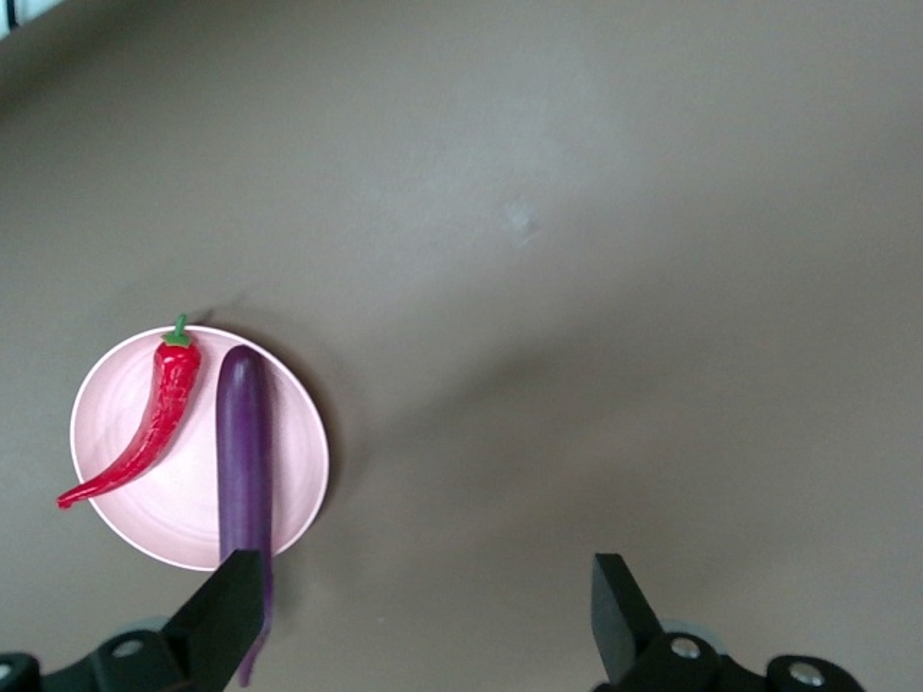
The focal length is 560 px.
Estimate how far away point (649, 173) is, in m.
0.390
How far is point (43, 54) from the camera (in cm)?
39.0
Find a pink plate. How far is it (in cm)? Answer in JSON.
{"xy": [165, 512], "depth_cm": 45.4}
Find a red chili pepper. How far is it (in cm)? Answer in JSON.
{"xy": [178, 356], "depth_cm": 39.7}
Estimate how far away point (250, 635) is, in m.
0.142
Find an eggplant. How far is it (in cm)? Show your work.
Pixel: (241, 404)
Endpoints: (219, 516), (271, 516)
Apparent size = 271 - 219 = 52 px
True size ~ 3.6 cm
Distance = focal length * true size / apparent size = 560 * 3.6 / 52 = 38.8 cm
